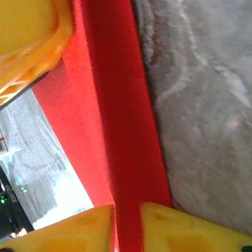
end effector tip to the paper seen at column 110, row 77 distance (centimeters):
4.6
